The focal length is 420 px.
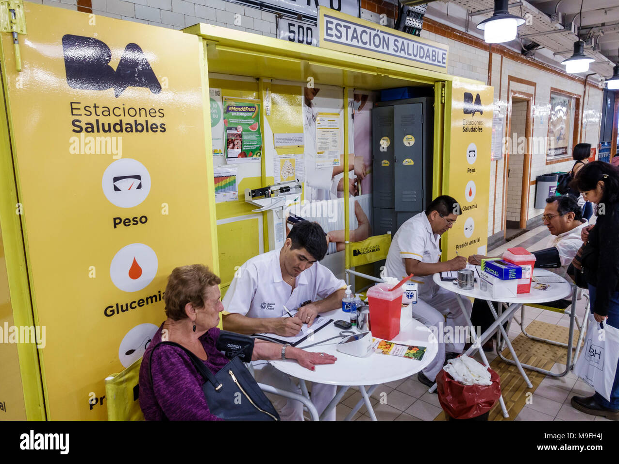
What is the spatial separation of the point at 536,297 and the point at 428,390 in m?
1.12

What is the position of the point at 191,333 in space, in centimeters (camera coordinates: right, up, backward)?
(-53, -46, -189)

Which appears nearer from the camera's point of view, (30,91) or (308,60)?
(30,91)

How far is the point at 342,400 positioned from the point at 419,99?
3142 mm

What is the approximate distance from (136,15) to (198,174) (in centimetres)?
138

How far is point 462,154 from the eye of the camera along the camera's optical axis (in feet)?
14.7

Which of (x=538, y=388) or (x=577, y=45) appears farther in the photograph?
(x=577, y=45)

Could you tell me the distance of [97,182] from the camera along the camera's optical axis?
175 cm

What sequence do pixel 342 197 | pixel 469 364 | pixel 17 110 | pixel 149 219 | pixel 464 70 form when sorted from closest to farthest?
1. pixel 17 110
2. pixel 149 219
3. pixel 469 364
4. pixel 342 197
5. pixel 464 70

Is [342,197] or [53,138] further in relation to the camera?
[342,197]

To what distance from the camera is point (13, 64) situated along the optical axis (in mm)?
1501

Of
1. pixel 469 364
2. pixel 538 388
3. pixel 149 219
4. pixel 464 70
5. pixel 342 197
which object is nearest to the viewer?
pixel 149 219

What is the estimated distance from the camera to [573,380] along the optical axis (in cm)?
348

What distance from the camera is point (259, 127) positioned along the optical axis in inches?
148

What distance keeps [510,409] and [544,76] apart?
855cm

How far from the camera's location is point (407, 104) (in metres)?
4.59

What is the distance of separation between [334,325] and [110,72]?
1.74 meters

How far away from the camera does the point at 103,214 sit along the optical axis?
5.87 ft

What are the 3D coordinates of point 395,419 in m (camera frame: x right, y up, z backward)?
(0.61, -1.34, -2.98)

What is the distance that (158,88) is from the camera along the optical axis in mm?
1949

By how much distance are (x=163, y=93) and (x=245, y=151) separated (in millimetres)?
1710

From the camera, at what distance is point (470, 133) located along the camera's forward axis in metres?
4.54

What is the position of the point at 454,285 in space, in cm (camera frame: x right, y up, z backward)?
(112, -41, -323)
